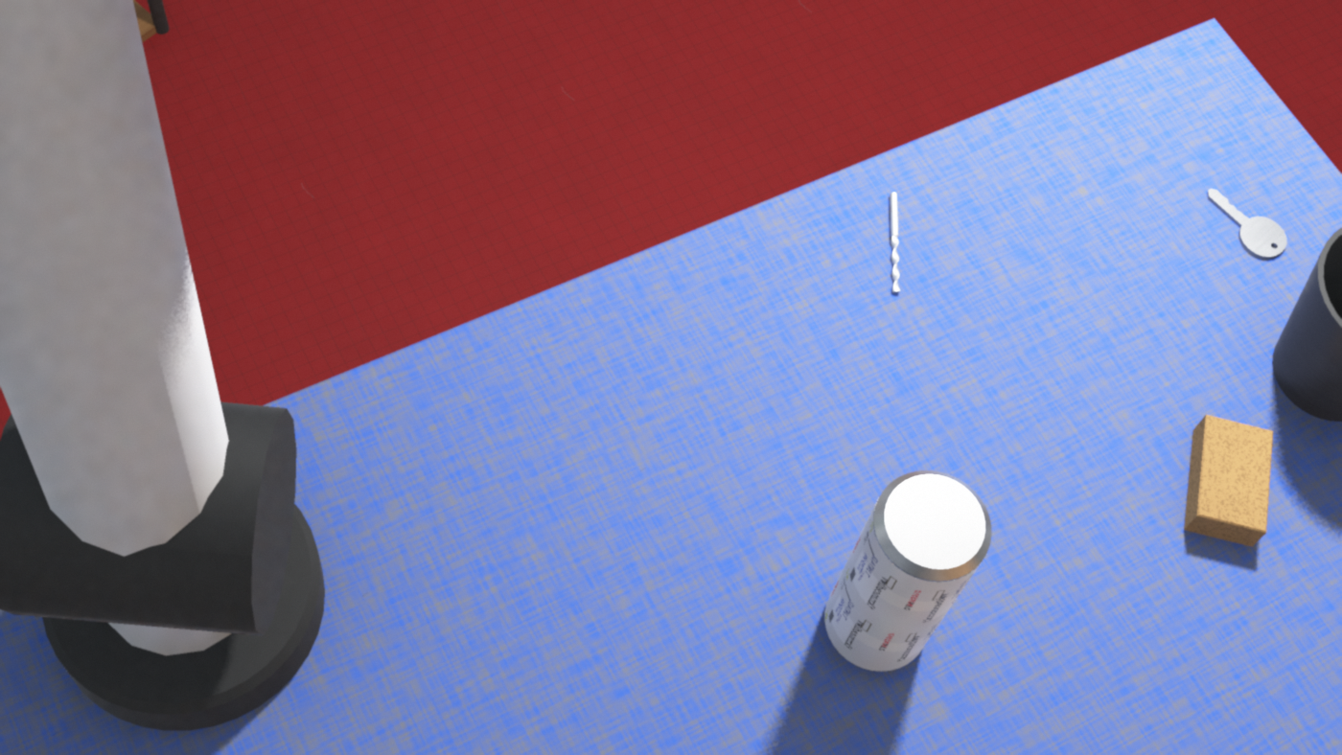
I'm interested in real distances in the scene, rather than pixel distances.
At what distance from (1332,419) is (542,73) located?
1148mm

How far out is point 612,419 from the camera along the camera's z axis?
3.000 ft

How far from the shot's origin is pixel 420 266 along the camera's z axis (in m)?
1.784

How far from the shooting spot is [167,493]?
0.670 m

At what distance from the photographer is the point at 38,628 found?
83.3 centimetres

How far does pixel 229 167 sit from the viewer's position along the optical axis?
5.967 ft

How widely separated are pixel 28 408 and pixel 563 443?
0.339 m

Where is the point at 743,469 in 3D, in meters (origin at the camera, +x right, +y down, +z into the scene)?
(0.038, 0.048, 0.908)

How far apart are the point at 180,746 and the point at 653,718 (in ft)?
0.738

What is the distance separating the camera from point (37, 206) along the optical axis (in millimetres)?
516

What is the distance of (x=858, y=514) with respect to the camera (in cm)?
90.2

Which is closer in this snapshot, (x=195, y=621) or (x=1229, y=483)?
(x=195, y=621)

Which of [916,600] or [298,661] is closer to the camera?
[916,600]

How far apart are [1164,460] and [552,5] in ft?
3.933

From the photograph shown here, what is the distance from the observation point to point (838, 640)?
85.2 cm

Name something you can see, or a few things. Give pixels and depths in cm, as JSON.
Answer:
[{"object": "can", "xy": [907, 569], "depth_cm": 74.8}, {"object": "box", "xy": [1229, 481], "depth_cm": 90.8}]

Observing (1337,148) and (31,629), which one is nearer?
(31,629)

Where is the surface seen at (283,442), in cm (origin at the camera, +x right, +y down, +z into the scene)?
(-16.8, 2.8, 74.7)
